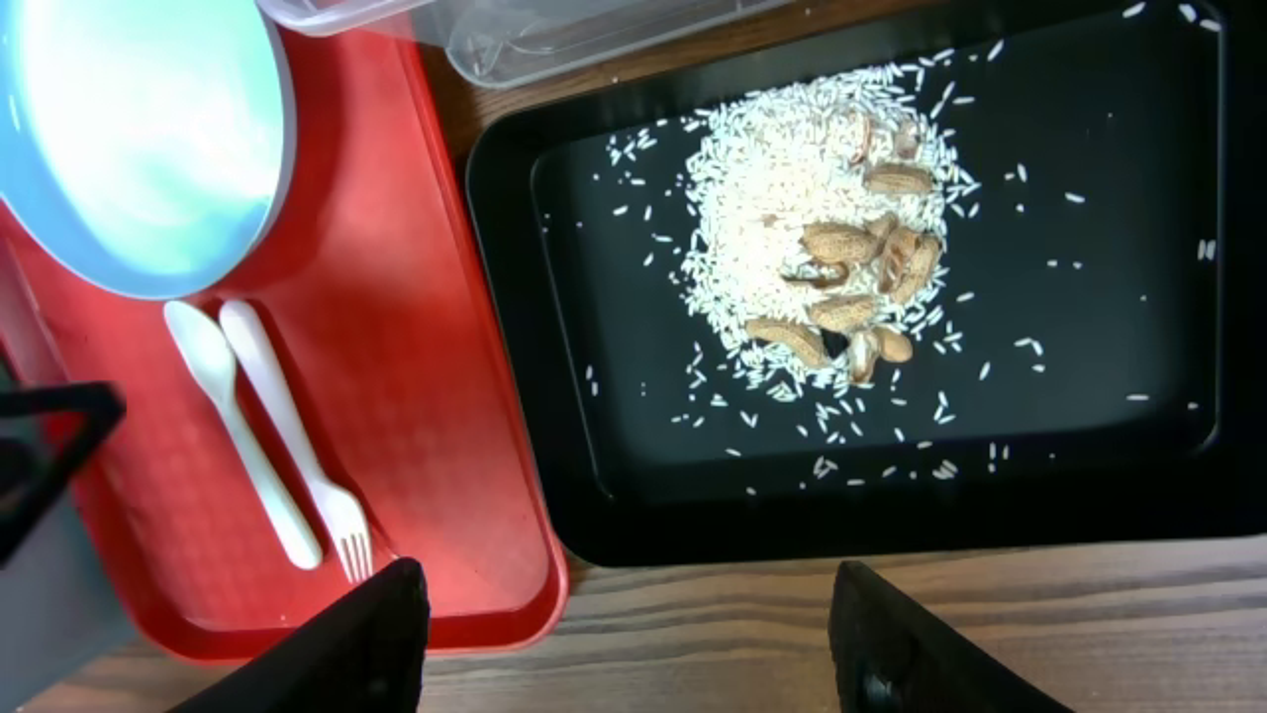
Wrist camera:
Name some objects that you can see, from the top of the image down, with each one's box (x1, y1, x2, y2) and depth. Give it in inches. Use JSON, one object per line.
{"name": "light blue bowl", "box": [0, 0, 297, 299], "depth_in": 12.3}
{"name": "black tray", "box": [467, 0, 1267, 564], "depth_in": 9.5}
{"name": "red tray", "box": [0, 34, 568, 662], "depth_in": 12.0}
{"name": "white rice pile", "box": [681, 65, 978, 396], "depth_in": 9.7}
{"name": "peanut", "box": [863, 164, 932, 194], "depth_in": 9.3}
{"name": "peanut", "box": [802, 224, 877, 263], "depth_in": 9.6}
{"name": "peanut", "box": [810, 295, 877, 333], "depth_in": 9.9}
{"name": "white plastic fork", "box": [220, 301, 374, 584], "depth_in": 13.2}
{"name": "white plastic spoon", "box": [164, 301, 323, 570], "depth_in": 12.8}
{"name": "peanut", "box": [744, 319, 831, 368], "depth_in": 10.3}
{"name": "peanut", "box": [873, 327, 913, 364], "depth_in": 10.0}

